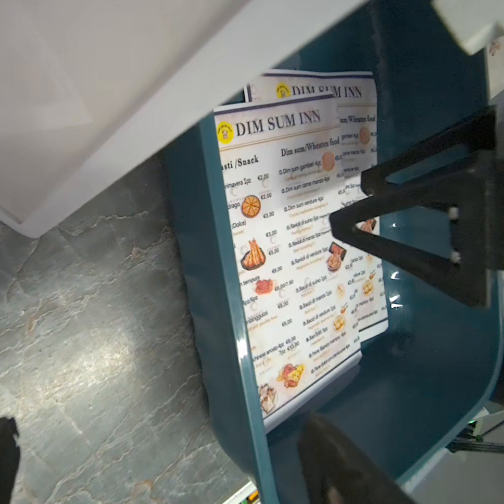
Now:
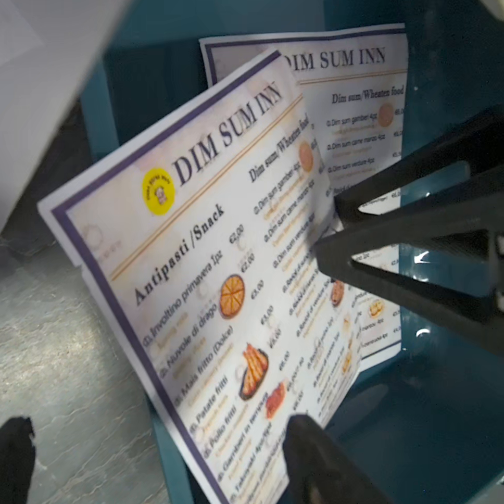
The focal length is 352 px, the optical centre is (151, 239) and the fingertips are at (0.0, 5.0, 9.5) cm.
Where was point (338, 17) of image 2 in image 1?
[323, 65]
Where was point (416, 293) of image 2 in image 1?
[396, 251]
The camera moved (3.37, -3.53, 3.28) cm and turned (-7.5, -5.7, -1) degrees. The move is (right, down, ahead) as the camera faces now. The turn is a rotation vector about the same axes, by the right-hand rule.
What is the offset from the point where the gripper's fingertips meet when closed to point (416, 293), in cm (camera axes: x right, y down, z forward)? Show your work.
Same point in image 1: (396, 251)
Lens distortion: small
Corrected for the turn = (396, 251) rotated by (7.5, 5.7, 1) degrees = (453, 209)
Shift in y = 209 - 293 = -84 px
Pixels from centre = 209 - 239 = -30 px
Depth = (focal length * move down - pixels from centre * move ahead) / shift = (352 * (-3.53) - (-30) * 3.28) / (-84) = (-1242.56 - (-98.4)) / (-84) = -1144.16 / (-84) = 13.6 cm
Right of the camera = (x - centre x) * depth / focal length = (416 - 151) * 13.6 / 352 = 10.2 cm
Down from the camera = (y - centre y) * depth / focal length = (293 - 239) * 13.6 / 352 = 2.1 cm
Offset = (right, down, depth) - fingertips = (10.2, 2.1, 13.6) - (0.0, 5.0, 9.5) = (10.2, -2.9, 4.1) cm
Is that point where the fingertips would close? no
